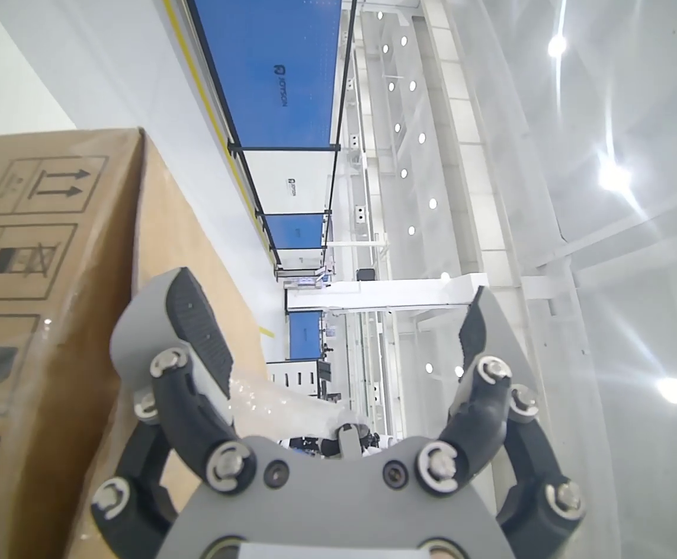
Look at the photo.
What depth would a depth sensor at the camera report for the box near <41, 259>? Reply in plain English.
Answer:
The box near <41, 259> is at a depth of 0.10 meters.
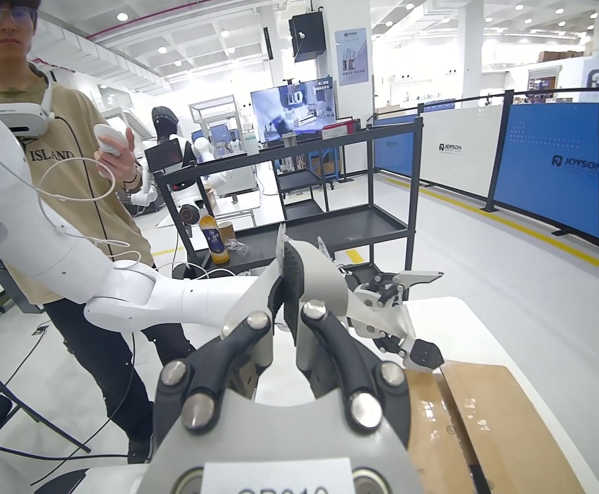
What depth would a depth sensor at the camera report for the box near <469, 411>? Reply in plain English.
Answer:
The box near <469, 411> is at a depth of 0.28 meters.
